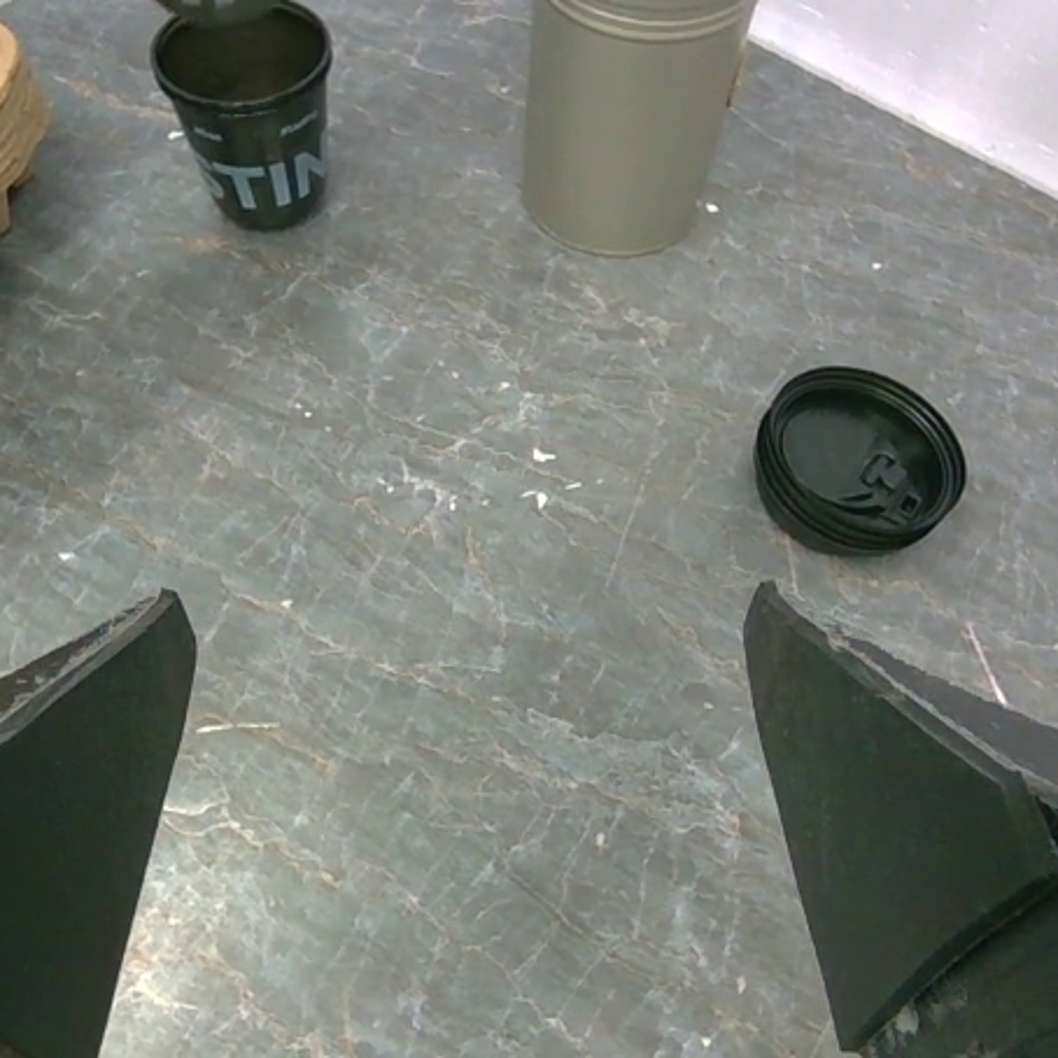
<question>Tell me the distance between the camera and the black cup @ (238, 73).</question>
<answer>0.520 m</answer>
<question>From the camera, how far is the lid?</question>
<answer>0.466 m</answer>
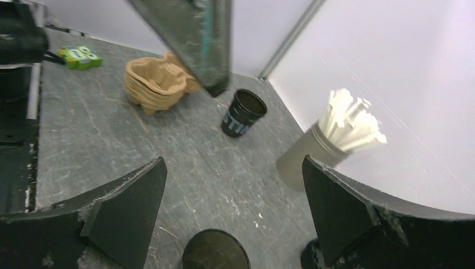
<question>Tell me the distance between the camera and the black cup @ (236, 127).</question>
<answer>0.567 m</answer>
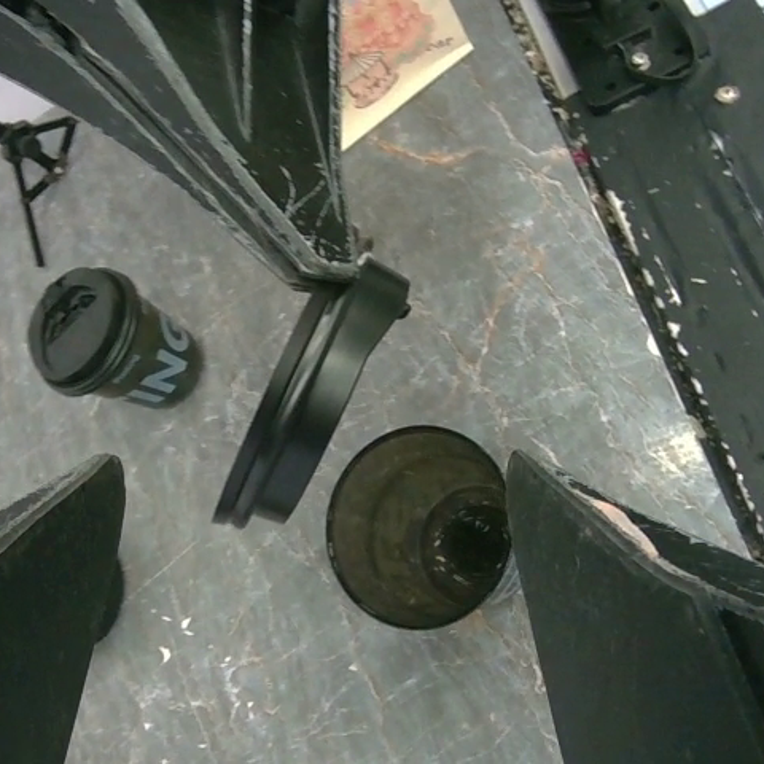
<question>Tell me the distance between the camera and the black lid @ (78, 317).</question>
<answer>0.451 m</answer>
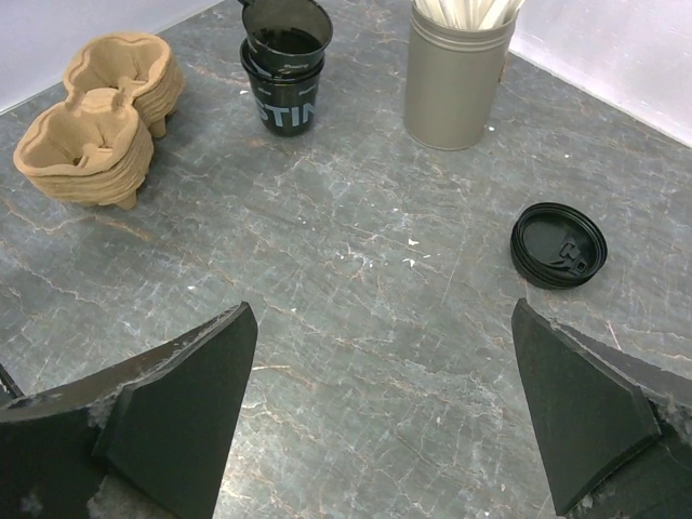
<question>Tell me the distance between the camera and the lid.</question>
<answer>0.477 m</answer>
